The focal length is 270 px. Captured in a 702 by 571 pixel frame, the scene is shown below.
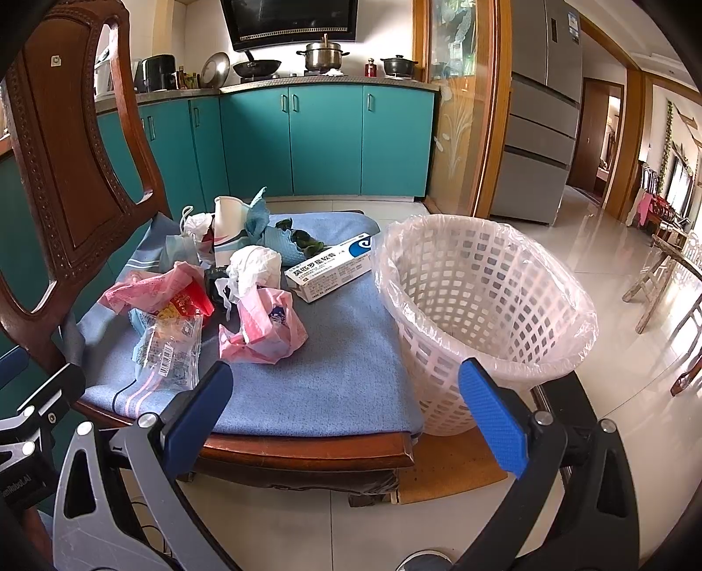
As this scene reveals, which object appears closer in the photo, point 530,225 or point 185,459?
point 185,459

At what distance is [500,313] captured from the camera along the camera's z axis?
0.406m

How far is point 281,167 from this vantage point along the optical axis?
1.494 m

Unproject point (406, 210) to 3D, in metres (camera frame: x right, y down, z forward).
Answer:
(0.360, -0.452, 1.580)

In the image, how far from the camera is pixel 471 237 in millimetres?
387

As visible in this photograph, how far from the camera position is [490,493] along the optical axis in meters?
0.424

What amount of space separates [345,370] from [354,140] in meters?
1.499

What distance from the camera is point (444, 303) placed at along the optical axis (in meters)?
0.453

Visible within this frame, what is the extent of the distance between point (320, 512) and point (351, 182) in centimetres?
161.4

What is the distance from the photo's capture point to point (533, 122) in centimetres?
112.8

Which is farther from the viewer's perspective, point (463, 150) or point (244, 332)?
point (463, 150)

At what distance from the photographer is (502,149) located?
3.424 ft

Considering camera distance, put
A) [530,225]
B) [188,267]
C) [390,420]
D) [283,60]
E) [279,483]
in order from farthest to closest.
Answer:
[530,225], [283,60], [188,267], [279,483], [390,420]

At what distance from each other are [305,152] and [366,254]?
136.2 cm

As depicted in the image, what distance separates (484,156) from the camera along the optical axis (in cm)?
89.5

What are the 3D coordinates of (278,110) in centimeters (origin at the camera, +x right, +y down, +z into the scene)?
(-39.2, -99.0, 127.0)

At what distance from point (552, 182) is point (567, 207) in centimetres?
111.9
